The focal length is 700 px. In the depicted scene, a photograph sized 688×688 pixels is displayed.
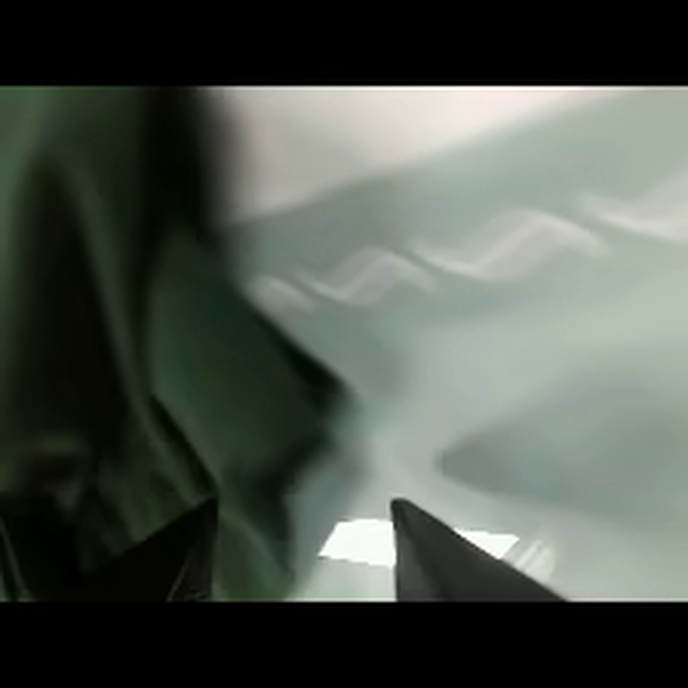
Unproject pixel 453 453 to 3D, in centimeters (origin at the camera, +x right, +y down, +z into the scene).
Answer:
(3.7, 1.7, 17.0)

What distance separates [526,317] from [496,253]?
0.047 feet

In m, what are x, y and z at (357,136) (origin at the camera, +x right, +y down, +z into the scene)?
(0.013, -0.053, 0.152)

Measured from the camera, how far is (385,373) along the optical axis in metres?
0.17

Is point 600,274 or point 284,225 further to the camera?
point 284,225

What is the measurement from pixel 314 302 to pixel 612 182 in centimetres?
7.9

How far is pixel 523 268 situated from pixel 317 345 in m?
0.06

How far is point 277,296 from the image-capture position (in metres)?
0.19

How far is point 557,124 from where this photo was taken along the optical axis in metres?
0.12

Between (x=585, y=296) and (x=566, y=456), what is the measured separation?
0.04 metres

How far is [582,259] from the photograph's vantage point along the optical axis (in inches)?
5.12

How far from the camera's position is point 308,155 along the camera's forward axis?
16.3 centimetres

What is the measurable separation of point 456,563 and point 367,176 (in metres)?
0.09

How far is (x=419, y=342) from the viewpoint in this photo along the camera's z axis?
16.3 cm

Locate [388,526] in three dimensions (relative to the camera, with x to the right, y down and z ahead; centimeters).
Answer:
(2.5, 4.0, 19.6)

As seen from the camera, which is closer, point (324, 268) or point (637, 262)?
point (637, 262)

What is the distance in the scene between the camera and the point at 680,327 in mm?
123

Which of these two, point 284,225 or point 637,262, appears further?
point 284,225

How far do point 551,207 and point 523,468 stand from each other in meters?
0.06

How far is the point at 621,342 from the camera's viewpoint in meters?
0.13

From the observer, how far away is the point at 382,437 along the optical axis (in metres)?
0.18
